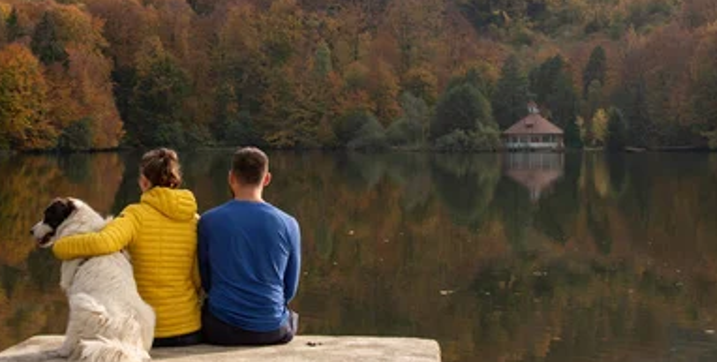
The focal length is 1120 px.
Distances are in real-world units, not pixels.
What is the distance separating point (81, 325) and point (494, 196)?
2863 cm

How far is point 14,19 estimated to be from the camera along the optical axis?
3143 inches

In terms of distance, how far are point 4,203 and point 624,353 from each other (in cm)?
2015

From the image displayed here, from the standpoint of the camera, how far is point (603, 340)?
462 inches

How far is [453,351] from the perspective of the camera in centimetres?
1111

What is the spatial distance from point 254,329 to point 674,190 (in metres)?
30.6

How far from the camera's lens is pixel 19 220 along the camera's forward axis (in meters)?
23.1

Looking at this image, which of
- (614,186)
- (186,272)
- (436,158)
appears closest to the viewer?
(186,272)

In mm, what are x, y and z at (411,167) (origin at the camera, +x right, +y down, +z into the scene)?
(2643, -648, 55485)

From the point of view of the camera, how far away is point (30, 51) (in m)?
77.5

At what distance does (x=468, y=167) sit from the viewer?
57.2 metres

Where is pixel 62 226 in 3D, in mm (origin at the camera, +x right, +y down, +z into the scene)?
(-1721, 262, 6527)

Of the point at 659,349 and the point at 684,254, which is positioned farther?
the point at 684,254

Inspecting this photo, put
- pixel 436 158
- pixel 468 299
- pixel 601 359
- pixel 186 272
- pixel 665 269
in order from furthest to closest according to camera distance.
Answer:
1. pixel 436 158
2. pixel 665 269
3. pixel 468 299
4. pixel 601 359
5. pixel 186 272

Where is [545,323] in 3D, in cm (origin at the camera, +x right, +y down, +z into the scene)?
(210, 161, 1264)

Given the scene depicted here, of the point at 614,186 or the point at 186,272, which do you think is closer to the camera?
the point at 186,272

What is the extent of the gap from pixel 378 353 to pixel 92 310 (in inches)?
67.3

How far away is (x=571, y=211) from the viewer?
28.4m

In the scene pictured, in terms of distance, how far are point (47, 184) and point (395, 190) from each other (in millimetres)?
11150

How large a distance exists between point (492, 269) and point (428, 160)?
164ft

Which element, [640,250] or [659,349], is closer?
[659,349]

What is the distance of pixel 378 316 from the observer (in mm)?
13058

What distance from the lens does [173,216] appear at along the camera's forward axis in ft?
22.3
